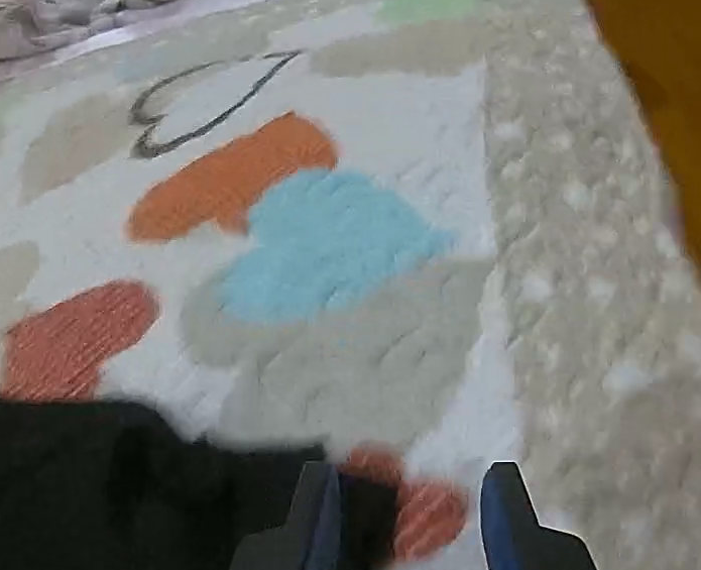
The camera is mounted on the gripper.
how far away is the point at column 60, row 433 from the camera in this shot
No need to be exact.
Approximately 8in.
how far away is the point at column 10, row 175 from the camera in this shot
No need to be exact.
Approximately 17in.
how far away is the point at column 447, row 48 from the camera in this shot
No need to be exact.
Approximately 14in.
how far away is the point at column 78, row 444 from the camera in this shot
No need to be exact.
Approximately 8in.
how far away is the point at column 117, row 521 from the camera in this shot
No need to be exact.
Approximately 7in.
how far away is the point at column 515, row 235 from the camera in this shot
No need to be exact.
Approximately 10in.
